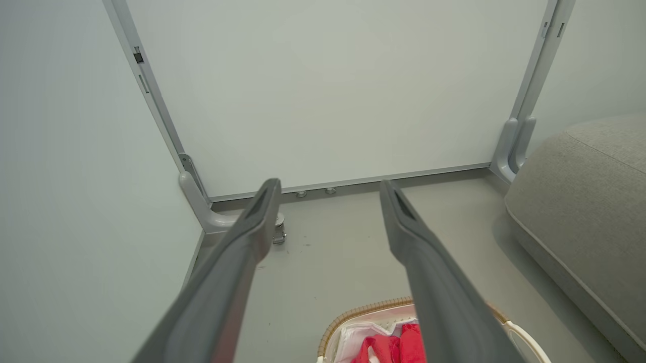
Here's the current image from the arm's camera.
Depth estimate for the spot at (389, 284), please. 574 millimeters
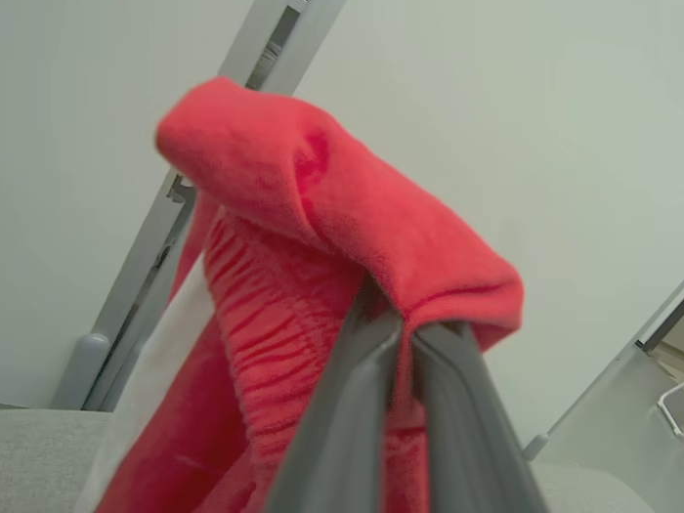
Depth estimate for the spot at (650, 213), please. 851 millimeters
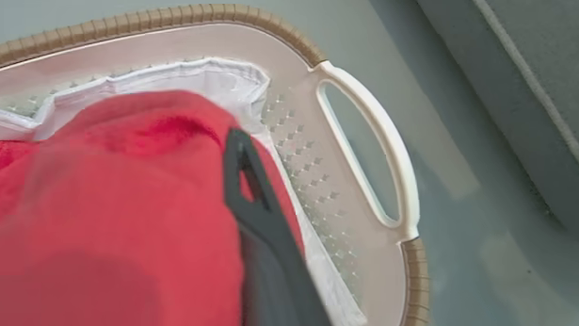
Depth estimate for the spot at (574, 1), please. 361 millimeters
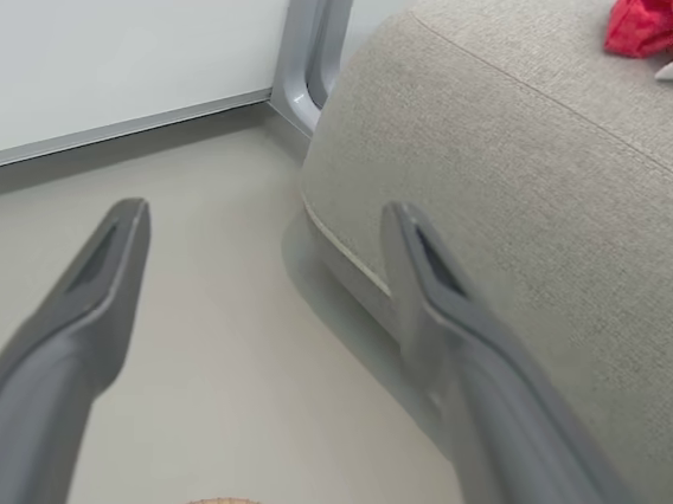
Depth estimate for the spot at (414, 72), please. 449 millimeters
